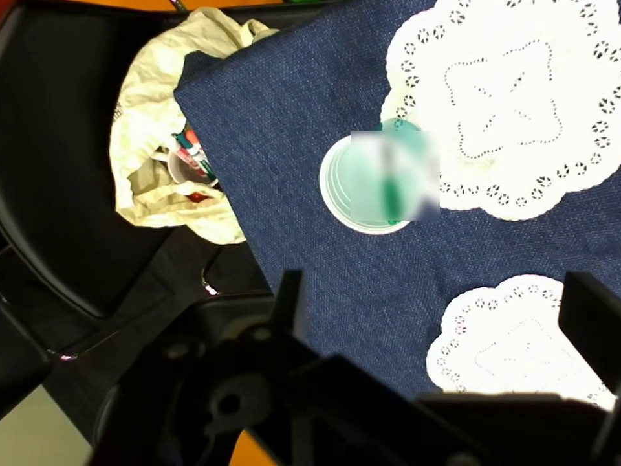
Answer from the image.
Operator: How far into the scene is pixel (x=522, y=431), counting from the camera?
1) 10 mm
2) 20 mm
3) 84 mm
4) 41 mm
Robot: 3
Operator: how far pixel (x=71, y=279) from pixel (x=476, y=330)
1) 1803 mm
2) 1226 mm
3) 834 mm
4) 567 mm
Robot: 4
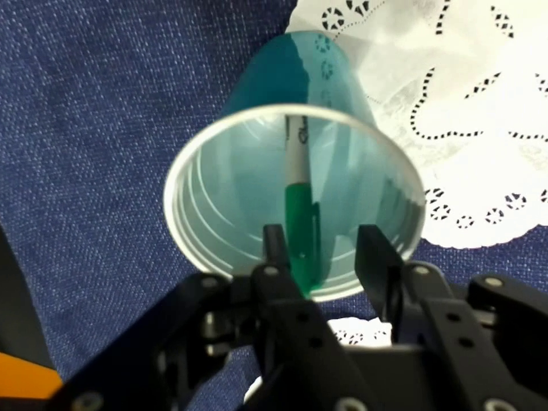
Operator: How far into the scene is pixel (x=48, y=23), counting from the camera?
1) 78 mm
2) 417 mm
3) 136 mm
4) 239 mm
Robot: 4
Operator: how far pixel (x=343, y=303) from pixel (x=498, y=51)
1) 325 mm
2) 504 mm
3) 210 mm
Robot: 3
